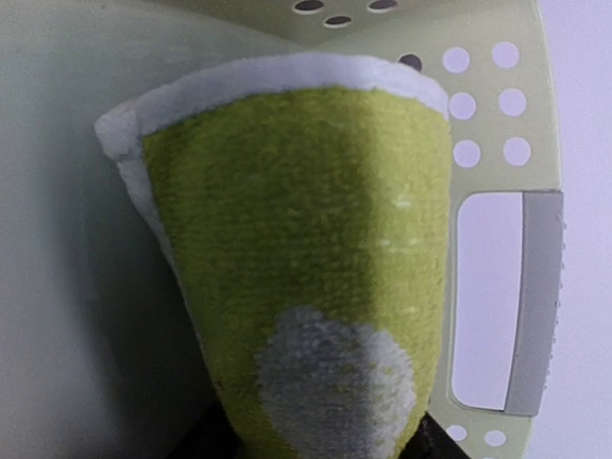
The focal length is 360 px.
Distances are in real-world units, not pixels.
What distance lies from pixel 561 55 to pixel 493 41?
0.613 ft

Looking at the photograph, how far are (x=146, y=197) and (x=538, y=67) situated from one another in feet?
0.345

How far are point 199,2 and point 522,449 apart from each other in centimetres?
18.2

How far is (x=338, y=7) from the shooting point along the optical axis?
89 millimetres

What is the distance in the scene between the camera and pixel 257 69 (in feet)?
0.163

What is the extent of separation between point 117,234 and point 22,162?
26 mm

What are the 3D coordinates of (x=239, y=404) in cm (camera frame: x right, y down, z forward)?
(-1.3, 3.4, 6.3)

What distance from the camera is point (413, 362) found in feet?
0.201

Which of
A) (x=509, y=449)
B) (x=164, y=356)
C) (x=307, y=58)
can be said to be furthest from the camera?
(x=509, y=449)

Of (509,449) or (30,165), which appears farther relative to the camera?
(509,449)

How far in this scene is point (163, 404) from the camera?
7.9 cm

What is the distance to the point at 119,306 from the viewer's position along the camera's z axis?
71 millimetres

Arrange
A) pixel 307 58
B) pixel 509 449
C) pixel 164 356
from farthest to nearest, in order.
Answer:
1. pixel 509 449
2. pixel 164 356
3. pixel 307 58

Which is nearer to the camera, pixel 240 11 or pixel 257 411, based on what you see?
pixel 257 411

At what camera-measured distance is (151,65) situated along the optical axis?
7.3 cm

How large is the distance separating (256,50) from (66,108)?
0.194ft

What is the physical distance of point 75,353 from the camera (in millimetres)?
62

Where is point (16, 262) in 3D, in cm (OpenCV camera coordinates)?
(-5.5, 0.6, 5.3)

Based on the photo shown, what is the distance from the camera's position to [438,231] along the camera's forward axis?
62mm

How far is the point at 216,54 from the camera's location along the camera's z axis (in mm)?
87

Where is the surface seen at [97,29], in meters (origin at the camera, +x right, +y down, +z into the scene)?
(-0.046, -0.044, 0.061)
